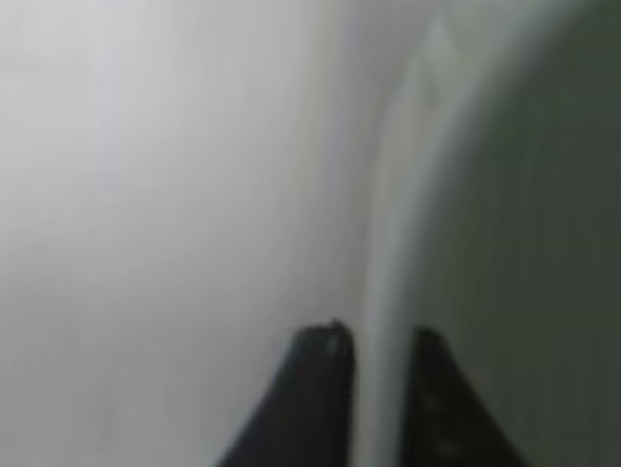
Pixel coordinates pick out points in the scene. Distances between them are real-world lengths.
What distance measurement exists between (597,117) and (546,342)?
0.033m

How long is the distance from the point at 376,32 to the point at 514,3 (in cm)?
2.0

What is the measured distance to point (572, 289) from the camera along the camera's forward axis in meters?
0.155

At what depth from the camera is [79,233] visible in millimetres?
161

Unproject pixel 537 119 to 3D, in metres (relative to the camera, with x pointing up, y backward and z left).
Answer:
(0.016, -0.150, -0.031)

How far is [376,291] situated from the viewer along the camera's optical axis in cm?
16.2

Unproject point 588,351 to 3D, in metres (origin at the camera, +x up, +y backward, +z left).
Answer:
(-0.017, -0.157, -0.039)

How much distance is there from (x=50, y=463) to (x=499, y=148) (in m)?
0.082

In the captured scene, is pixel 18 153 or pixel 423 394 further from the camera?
pixel 18 153

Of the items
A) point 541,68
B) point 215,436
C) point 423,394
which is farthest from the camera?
point 215,436

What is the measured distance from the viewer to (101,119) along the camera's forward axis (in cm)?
15.6

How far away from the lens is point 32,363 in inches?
6.56

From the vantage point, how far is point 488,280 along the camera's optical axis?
6.06 inches

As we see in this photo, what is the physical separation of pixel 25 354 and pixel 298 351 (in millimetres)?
66

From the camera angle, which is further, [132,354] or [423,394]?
[132,354]

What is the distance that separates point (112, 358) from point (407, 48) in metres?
0.063

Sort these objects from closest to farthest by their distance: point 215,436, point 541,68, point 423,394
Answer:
point 423,394 < point 541,68 < point 215,436

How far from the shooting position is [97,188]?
0.159m

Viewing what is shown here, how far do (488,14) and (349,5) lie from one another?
0.020 m

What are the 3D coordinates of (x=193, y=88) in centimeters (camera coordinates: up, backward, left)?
(2.1, -15.5, 1.7)

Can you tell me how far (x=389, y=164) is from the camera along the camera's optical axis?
6.20 inches

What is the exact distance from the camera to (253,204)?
16.0 centimetres
